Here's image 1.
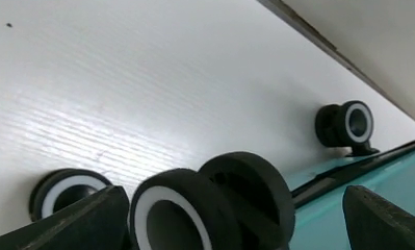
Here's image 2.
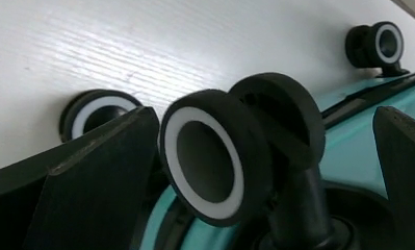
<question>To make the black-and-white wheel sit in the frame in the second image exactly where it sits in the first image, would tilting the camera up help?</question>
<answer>yes</answer>
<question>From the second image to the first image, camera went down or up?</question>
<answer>up</answer>
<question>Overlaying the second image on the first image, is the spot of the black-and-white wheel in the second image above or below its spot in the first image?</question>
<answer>above</answer>
